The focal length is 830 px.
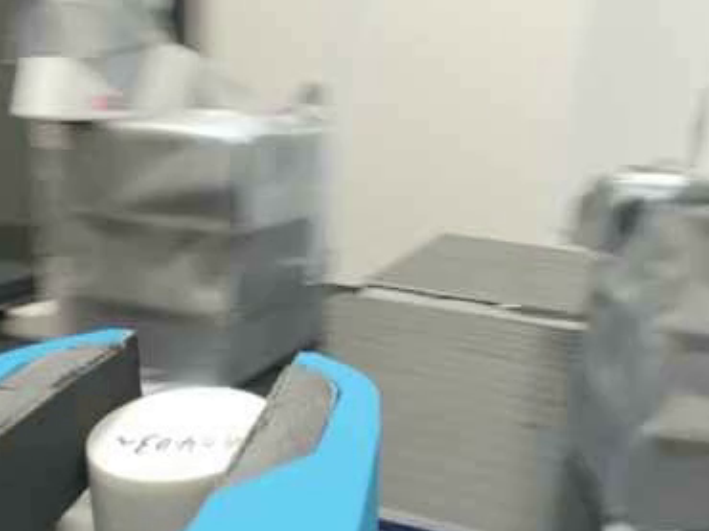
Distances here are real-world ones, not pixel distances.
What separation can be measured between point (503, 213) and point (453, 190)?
0.076 m

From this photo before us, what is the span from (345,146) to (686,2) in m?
0.768

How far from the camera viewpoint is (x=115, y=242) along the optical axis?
0.380 m

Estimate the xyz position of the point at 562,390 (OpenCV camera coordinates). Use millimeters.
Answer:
(104, 62, 407)

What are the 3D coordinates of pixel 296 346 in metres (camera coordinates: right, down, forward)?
(-0.030, 0.041, 0.431)

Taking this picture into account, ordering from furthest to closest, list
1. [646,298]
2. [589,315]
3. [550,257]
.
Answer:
[550,257] > [589,315] > [646,298]

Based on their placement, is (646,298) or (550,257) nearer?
(646,298)

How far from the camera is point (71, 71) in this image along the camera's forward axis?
359mm

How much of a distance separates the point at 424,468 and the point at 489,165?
833 mm

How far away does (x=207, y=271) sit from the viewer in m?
0.364

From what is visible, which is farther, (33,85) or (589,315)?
(33,85)

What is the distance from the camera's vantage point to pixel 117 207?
0.377 m

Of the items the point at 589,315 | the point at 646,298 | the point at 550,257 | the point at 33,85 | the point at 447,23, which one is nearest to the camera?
the point at 646,298

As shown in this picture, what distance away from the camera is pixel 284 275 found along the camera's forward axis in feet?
1.329

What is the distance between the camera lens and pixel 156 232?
0.371 m

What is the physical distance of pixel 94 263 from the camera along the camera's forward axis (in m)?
0.386

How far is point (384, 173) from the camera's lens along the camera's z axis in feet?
3.847

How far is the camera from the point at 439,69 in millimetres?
1116

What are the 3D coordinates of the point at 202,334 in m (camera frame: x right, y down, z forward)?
(-0.065, 0.030, 0.370)

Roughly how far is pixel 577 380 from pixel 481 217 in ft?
2.638

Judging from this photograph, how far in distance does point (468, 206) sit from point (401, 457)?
2.722ft

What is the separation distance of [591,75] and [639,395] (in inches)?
12.44
